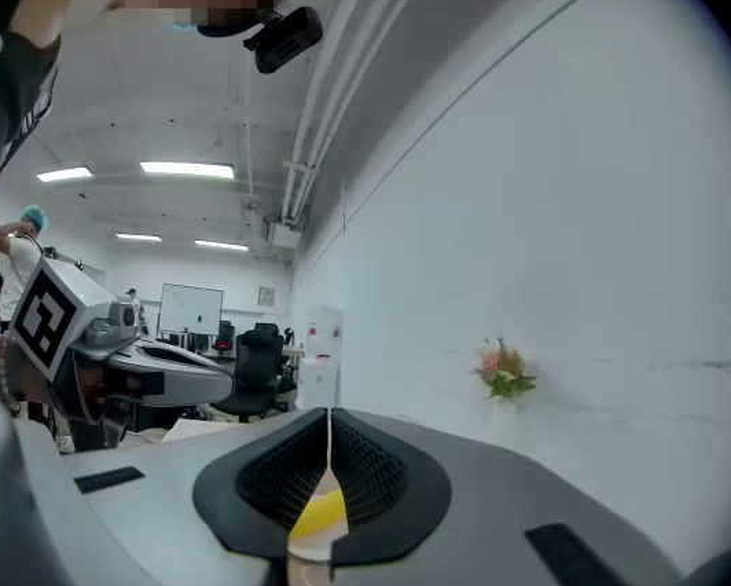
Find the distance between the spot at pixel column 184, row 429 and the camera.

About 1.4 ft.

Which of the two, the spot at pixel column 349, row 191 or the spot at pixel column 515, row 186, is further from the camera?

The spot at pixel column 349, row 191.

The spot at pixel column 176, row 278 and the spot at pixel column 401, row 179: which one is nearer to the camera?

The spot at pixel column 401, row 179.

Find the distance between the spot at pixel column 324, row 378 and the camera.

About 5.3 ft.

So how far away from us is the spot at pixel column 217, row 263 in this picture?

About 13.3 ft.

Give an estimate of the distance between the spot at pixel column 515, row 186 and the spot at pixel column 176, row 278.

About 18.2 ft.

